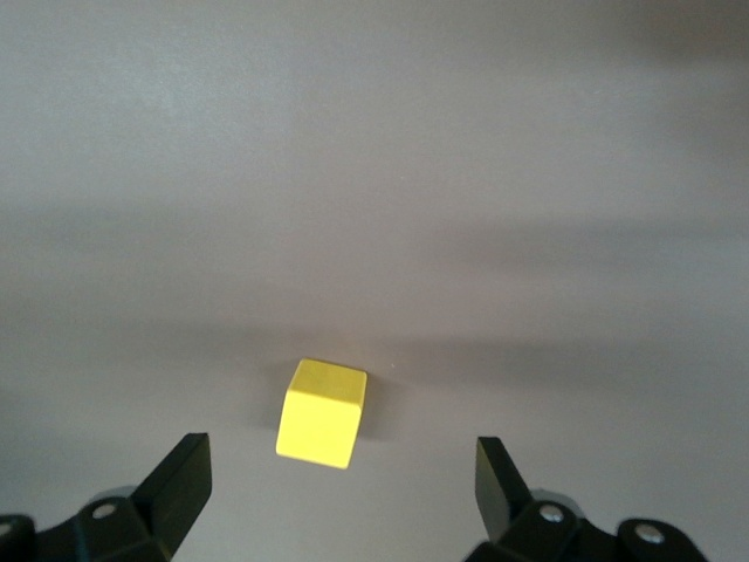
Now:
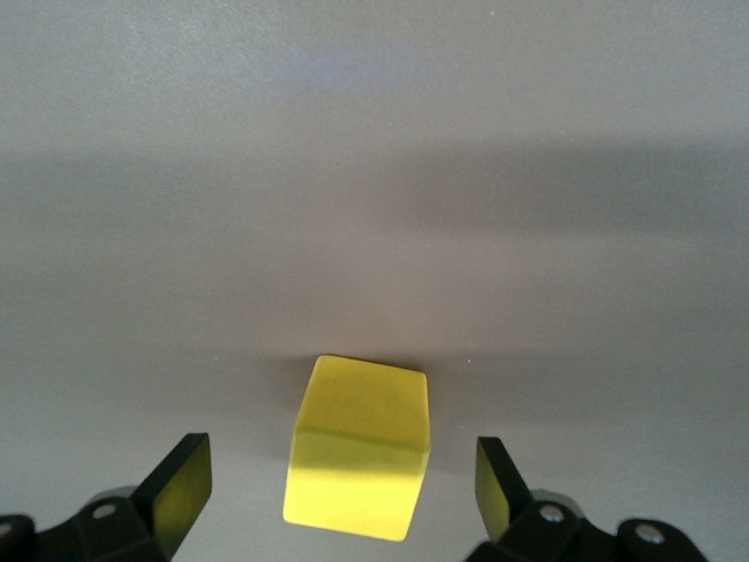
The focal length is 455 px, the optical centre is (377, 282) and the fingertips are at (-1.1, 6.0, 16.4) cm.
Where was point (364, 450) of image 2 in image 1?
[329, 404]
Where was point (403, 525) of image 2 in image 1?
[347, 455]
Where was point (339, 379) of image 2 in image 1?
[314, 371]
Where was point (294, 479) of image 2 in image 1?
[284, 424]
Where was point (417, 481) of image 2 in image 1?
[355, 425]
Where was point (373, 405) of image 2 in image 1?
[333, 385]
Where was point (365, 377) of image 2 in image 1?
[331, 371]
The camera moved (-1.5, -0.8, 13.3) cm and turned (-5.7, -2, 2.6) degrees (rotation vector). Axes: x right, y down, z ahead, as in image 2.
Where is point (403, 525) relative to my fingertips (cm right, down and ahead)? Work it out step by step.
Same point in image 1: (347, 455)
Lens distortion: small
Corrected for the turn = (347, 455) rotated by (5.7, 2, -2.6) degrees = (370, 406)
Shift in y = 406 - 525 = -119 px
Pixels from centre = 406 - 282 = 124 px
Depth = (focal length · move down - pixels from centre · move ahead) / shift = (455 · (-0.8) - 124 · 13.3) / (-119) = (-364 - 1649.2) / (-119) = -2013.2 / (-119) = 16.9 cm
Right of the camera = (x - centre x) · depth / focal length = (403 - 377) · 16.9 / 455 = 1.0 cm
Down from the camera = (y - centre y) · depth / focal length = (525 - 282) · 16.9 / 455 = 9.0 cm
Offset = (right, down, depth) - fingertips = (1.0, 9.0, 16.9) - (-1.1, 6.0, 16.4) = (2.1, 3.0, 0.5) cm
If I closed now, would that point be between the fingertips? no
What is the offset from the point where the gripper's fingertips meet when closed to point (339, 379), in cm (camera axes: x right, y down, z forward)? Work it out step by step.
Same point in image 1: (314, 371)
Lens distortion: small
Corrected for the turn = (314, 371) rotated by (5.7, 2, -2.6) degrees = (334, 327)
Shift in y = 327 - 379 = -52 px
Pixels from centre = 327 - 282 = 45 px
Depth = (focal length · move down - pixels from centre · move ahead) / shift = (455 · (-0.8) - 45 · 13.3) / (-52) = (-364 - 598.5) / (-52) = -962.5 / (-52) = 18.5 cm
Right of the camera = (x - centre x) · depth / focal length = (339 - 377) · 18.5 / 455 = -1.5 cm
Down from the camera = (y - centre y) · depth / focal length = (379 - 282) · 18.5 / 455 = 3.9 cm
Offset = (right, down, depth) - fingertips = (-1.5, 3.9, 18.5) - (-1.1, 6.0, 16.4) = (-0.4, -2.1, 2.1) cm
If I closed now, would that point be between the fingertips? no
